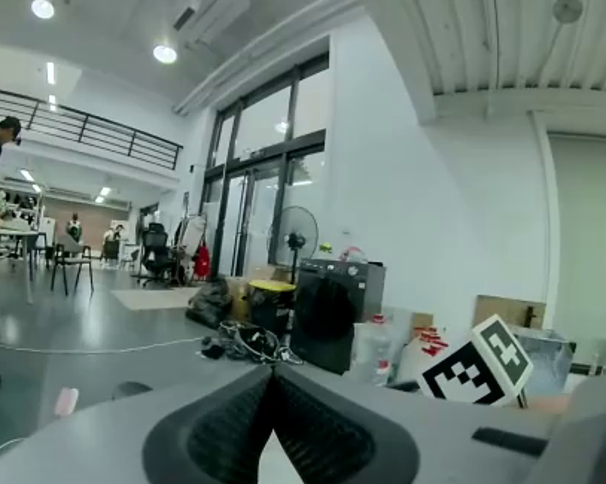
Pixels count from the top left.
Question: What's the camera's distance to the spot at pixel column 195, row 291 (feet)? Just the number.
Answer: 12.2

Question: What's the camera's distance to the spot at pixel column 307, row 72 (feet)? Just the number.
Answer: 12.5

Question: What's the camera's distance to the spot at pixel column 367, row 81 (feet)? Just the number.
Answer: 8.8

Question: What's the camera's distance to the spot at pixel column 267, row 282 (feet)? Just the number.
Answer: 7.6

